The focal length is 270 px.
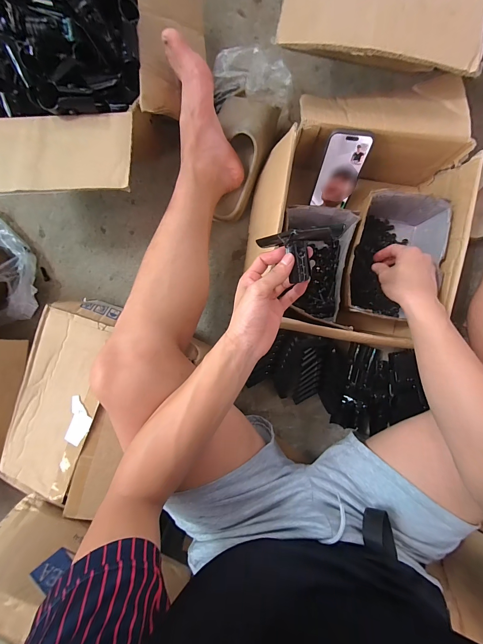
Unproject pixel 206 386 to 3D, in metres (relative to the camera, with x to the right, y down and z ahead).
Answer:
(-0.041, 0.077, 0.325)

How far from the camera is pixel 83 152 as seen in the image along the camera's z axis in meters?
0.41

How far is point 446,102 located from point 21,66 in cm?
65.2

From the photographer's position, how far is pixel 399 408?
1.778 feet

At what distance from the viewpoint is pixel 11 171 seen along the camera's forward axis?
402 millimetres

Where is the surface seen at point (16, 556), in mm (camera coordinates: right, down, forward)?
(-328, 342, 396)

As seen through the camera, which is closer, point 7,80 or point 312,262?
point 312,262

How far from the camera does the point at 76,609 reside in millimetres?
207

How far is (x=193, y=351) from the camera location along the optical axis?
1.504 feet

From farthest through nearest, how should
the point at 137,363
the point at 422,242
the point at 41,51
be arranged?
1. the point at 422,242
2. the point at 41,51
3. the point at 137,363

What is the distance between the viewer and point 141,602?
224 millimetres

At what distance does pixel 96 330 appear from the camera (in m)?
0.44

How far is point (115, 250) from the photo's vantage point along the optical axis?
56.9cm

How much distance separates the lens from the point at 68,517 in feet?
1.45

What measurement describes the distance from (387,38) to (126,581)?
28.19 inches

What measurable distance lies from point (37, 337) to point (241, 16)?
2.405ft

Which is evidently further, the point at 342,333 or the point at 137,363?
the point at 342,333

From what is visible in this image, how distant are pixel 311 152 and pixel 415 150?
17.0 cm

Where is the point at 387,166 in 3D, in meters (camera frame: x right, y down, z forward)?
(0.262, -0.281, 0.489)

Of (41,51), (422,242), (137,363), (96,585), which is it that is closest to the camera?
(96,585)

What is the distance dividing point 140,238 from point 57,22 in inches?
12.63

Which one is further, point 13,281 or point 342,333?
point 13,281

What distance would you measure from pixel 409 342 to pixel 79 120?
2.025ft
